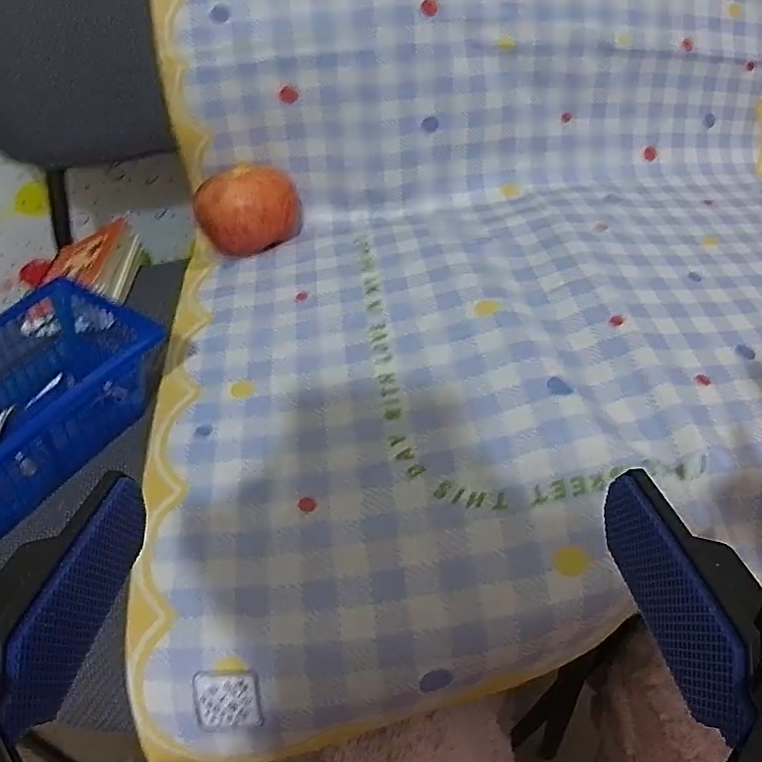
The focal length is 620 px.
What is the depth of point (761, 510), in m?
0.258
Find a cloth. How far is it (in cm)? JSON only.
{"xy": [466, 252], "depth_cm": 43.1}
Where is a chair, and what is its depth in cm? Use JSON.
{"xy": [48, 33], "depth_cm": 39.8}
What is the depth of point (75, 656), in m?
0.074
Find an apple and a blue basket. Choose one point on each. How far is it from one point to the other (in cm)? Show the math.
Apple: pixel (249, 209), depth ≈ 44.5 cm
Blue basket: pixel (8, 411), depth ≈ 33.3 cm
Difference across the image ≈ 19.4 cm
Depth difference = 44.5 − 33.3 = 11.2 cm
Distance = √(difference across the image² + depth difference²) = √(19.4² + 11.2²) = 22.4 cm
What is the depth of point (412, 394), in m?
0.331
